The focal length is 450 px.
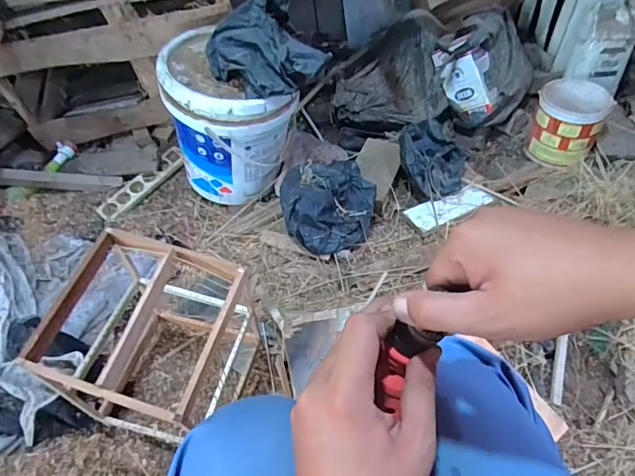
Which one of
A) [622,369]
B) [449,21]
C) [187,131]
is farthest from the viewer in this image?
[449,21]

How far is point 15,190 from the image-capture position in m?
1.228

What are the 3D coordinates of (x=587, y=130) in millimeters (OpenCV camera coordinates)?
(711, -282, 1130)

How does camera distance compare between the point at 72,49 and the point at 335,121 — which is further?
the point at 335,121

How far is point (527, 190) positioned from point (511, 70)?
1.243 feet

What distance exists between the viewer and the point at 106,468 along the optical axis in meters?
0.792

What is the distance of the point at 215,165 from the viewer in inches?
42.24

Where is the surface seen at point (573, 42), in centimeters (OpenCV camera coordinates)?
(78.6, -59.9, 132.4)

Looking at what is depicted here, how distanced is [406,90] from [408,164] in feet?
1.111

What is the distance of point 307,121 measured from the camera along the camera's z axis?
1420 millimetres

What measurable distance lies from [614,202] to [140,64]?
46.49 inches

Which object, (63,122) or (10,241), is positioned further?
(63,122)

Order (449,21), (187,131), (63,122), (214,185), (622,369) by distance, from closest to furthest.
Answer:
(622,369), (187,131), (214,185), (63,122), (449,21)

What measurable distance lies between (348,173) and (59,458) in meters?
0.811

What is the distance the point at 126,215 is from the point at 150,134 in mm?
260

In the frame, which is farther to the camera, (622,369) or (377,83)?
(377,83)

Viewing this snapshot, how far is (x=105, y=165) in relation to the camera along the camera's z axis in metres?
1.255

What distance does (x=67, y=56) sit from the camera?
109.4 cm

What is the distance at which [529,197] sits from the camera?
1123 mm

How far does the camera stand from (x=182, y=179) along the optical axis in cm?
124.7

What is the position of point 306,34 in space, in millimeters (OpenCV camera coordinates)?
(-36, -756, 1657)

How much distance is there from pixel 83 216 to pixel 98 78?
449mm

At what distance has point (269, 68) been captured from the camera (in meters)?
0.932
